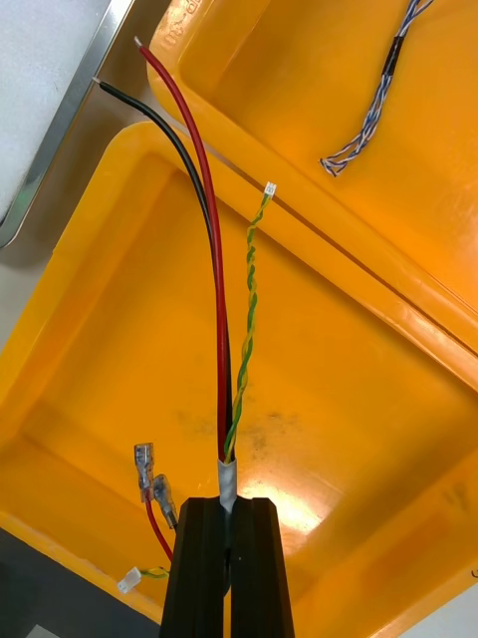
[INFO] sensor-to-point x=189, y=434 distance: 12.6 inches
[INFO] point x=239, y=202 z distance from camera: 7.7 inches
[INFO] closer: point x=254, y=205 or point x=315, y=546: point x=254, y=205
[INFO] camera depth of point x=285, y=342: 11.3 inches
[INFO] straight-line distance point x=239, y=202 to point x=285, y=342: 4.8 inches
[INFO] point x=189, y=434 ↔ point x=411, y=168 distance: 9.8 inches
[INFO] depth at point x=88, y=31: 9.2 inches
